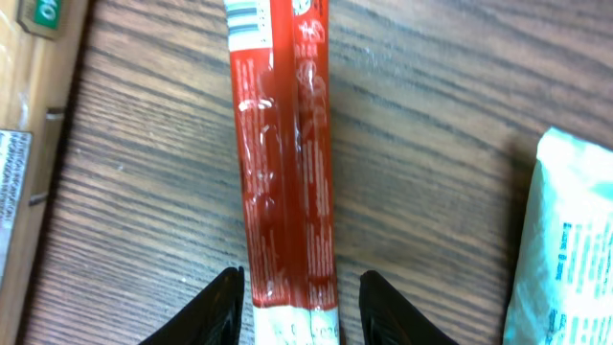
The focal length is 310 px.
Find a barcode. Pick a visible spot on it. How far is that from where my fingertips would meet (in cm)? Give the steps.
Where the fingertips would meet: pixel (303, 285), depth ≈ 9.5 cm
Barcode: pixel (241, 38), depth ≈ 8.4 cm
Forward = object depth − fingertip depth = 8.4 − 9.5 = -1.1 cm
Right of the fingertips ≈ -1.7 cm
Down from the fingertips ≈ -7.1 cm
Distance = √(forward² + right² + down²) = √((-1.1)² + (-1.7)² + (-7.1)²) = 7.4 cm
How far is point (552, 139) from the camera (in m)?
0.084
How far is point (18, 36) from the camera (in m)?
0.079
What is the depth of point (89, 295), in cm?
11.6
